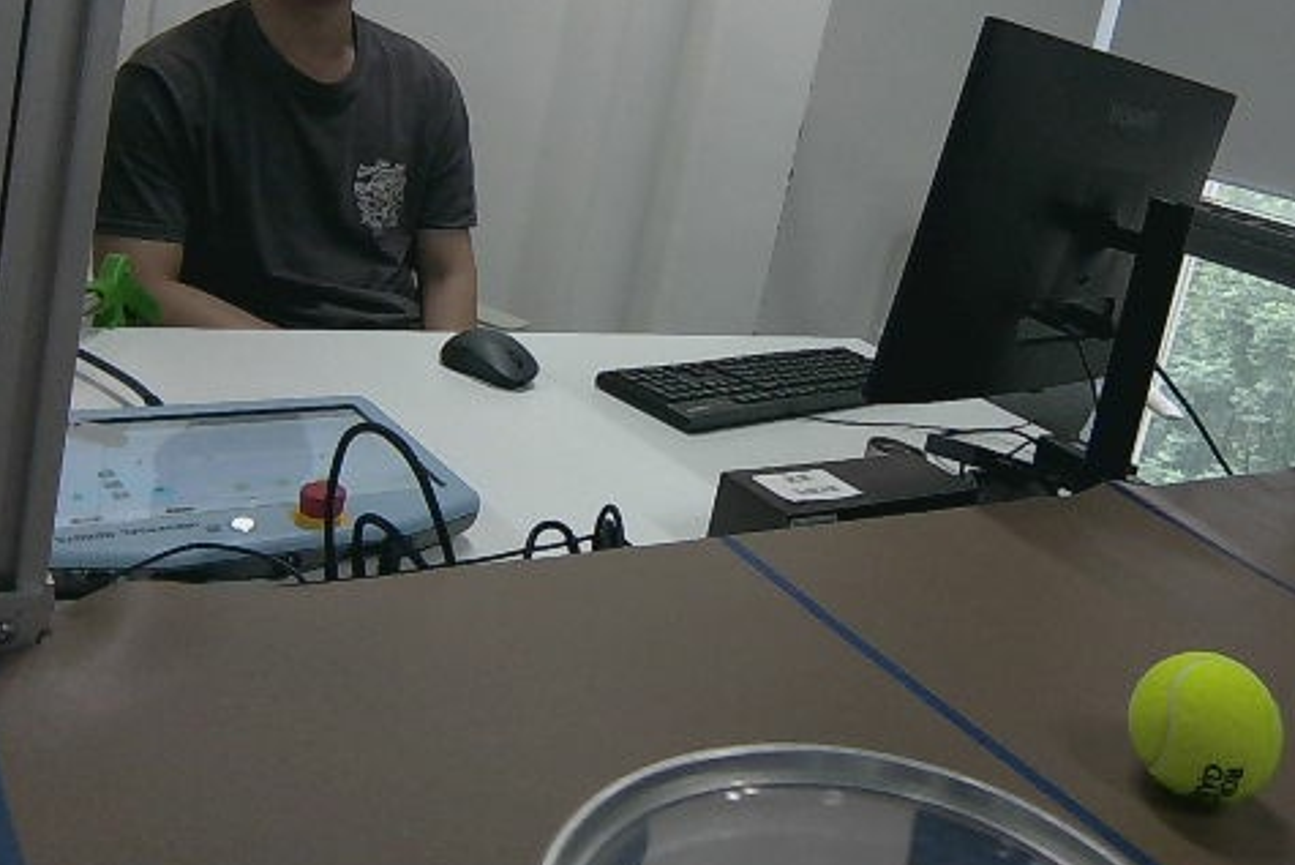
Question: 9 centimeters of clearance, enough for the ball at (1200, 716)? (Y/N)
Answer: Y

